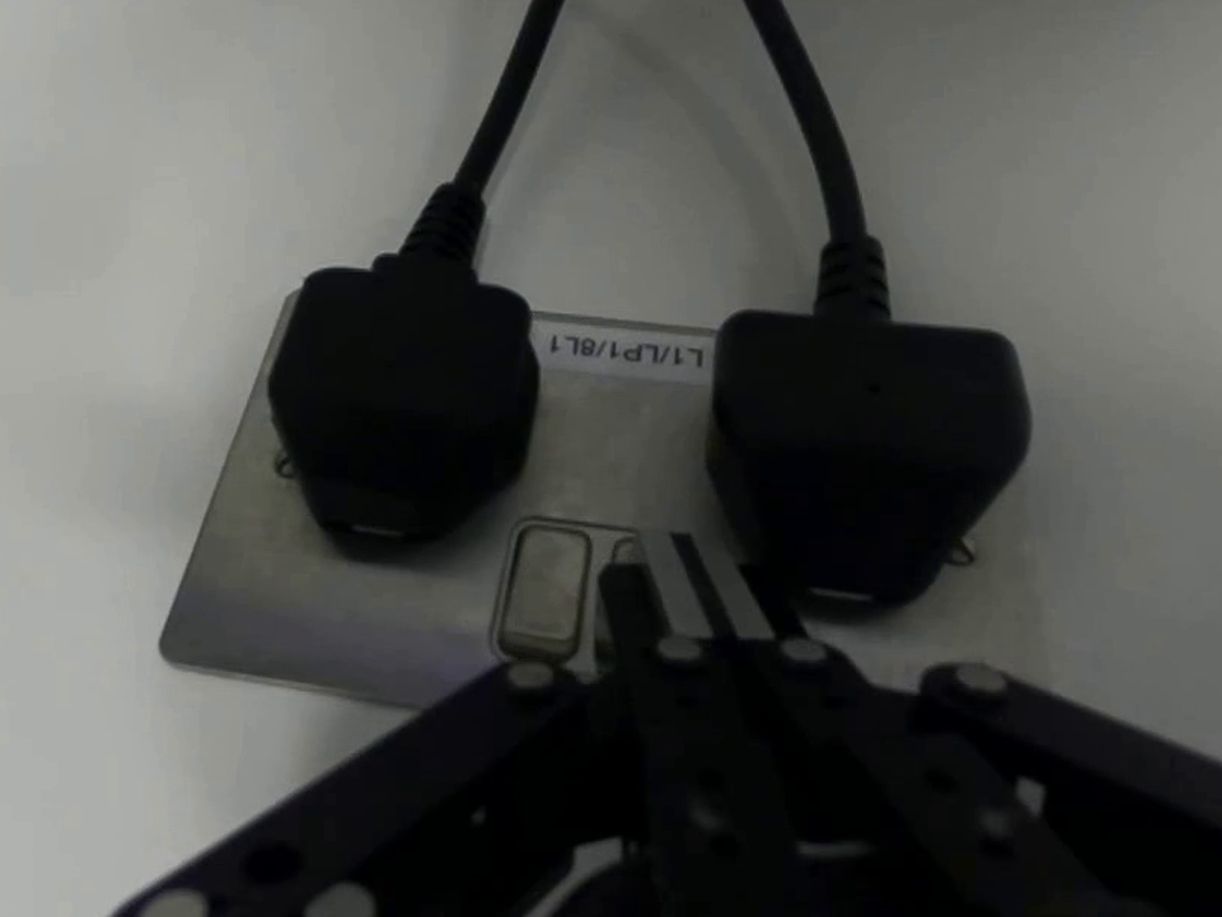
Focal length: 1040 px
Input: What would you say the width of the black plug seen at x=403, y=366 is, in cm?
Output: Just about 4.9 centimeters.
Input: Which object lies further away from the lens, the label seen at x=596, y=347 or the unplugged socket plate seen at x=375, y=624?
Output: the label
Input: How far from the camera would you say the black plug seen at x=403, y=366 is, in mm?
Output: It's about 181 millimeters away.
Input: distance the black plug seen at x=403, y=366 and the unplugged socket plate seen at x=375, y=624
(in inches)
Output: Approximately 1.8 inches.
